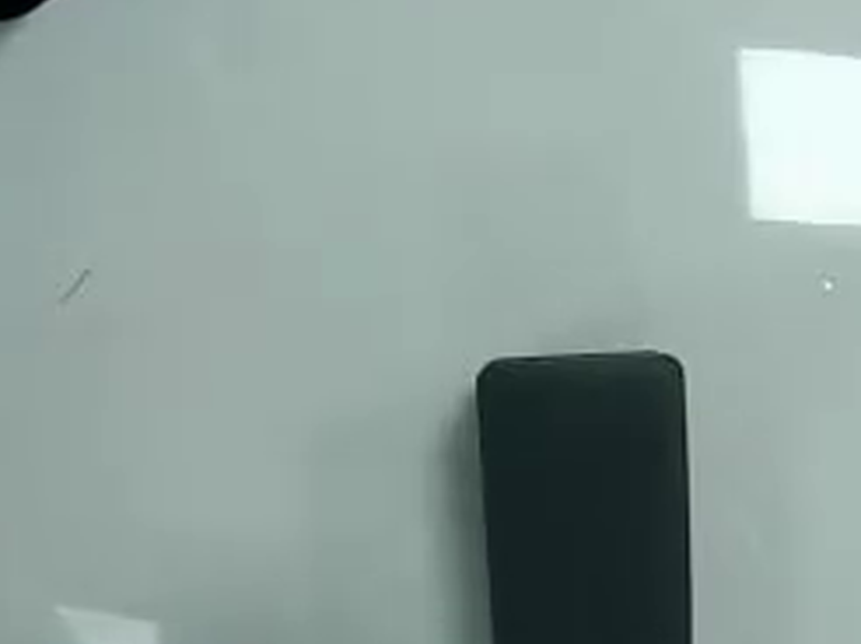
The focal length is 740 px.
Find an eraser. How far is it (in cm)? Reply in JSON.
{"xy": [586, 565], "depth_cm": 16.6}
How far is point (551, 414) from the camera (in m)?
0.166
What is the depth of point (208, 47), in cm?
20.7
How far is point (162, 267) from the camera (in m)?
0.209
